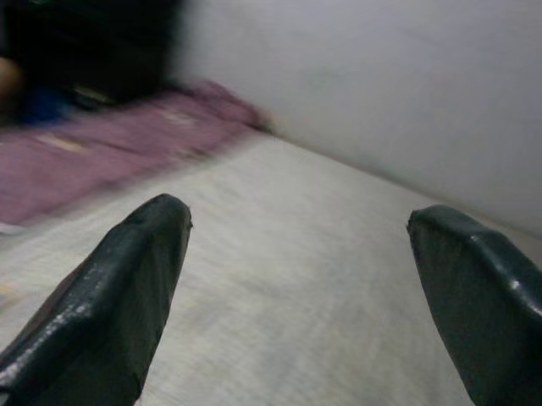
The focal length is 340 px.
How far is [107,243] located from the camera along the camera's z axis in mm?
67

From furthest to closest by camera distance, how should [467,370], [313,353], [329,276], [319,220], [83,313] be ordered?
[319,220]
[329,276]
[313,353]
[467,370]
[83,313]

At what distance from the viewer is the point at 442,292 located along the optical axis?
3.33 inches

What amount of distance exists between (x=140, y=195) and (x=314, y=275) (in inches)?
18.17

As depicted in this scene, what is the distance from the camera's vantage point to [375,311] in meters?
0.67

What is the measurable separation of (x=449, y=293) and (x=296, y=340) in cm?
53.0

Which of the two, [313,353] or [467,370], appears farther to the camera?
[313,353]

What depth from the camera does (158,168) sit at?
0.92 meters

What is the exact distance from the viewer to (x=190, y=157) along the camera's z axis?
1.01m

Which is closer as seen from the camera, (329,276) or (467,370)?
(467,370)

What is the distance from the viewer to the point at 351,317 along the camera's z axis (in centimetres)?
64.3

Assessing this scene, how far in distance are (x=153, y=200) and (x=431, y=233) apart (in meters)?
0.07

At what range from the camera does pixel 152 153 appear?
98.1 cm

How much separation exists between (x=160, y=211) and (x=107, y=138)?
3.465 ft

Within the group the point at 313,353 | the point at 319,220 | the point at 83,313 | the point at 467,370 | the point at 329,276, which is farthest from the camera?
the point at 319,220

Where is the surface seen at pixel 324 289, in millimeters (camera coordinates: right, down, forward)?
(107, 183, 693)

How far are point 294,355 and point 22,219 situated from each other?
21.56 inches

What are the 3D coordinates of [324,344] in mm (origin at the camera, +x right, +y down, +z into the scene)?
(89, 244, 575)

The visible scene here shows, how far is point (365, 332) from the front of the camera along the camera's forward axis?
0.62 metres

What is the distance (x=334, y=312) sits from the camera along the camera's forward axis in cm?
64.5

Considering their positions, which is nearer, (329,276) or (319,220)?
(329,276)

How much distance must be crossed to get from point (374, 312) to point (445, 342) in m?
0.64

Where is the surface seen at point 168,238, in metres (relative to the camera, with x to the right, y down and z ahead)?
(-0.025, 0.009, 0.082)
